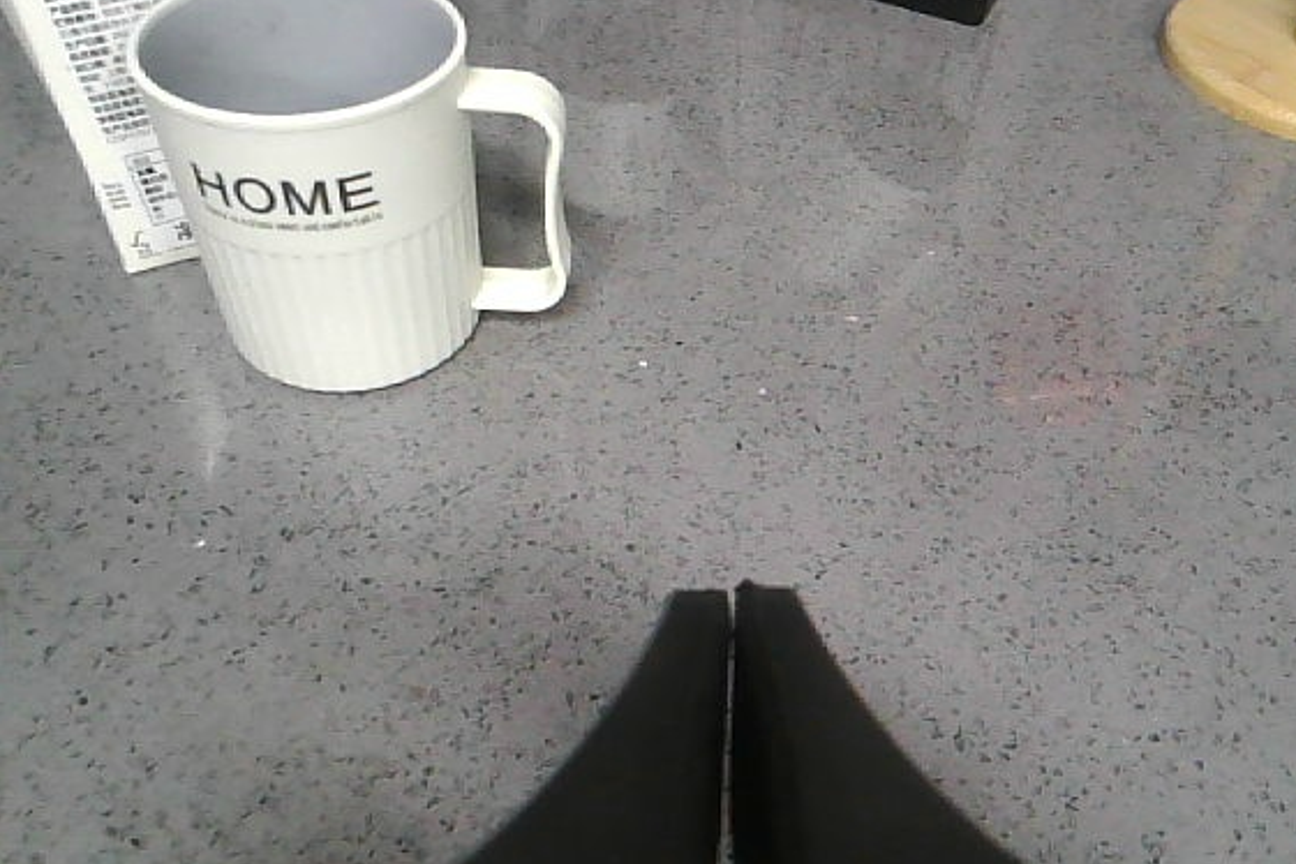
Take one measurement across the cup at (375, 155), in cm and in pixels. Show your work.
Physical span ≈ 10.3 cm
Edges: (191, 225), (556, 88)
Span in pixels = √((556 − 191)² + (225 − 88)²) = 390 px
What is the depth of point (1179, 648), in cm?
30.1
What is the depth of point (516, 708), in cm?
27.5
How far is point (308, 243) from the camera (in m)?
0.297
